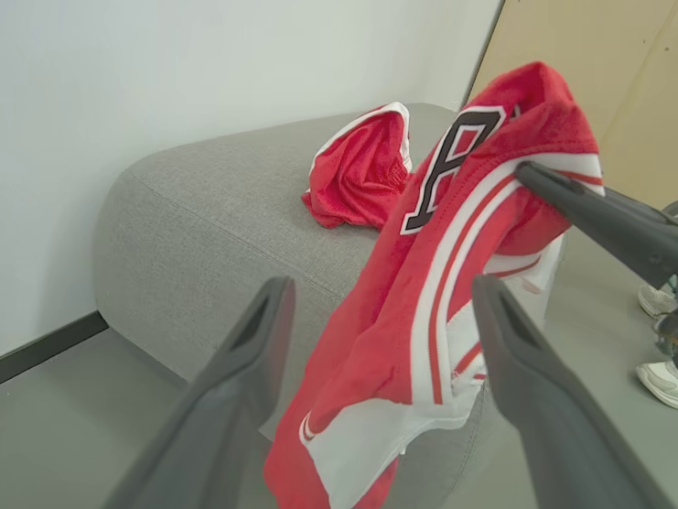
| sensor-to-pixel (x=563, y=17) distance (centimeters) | 129.8 |
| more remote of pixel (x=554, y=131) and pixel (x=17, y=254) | pixel (x=17, y=254) |
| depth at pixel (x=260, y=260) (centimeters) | 48.2 |
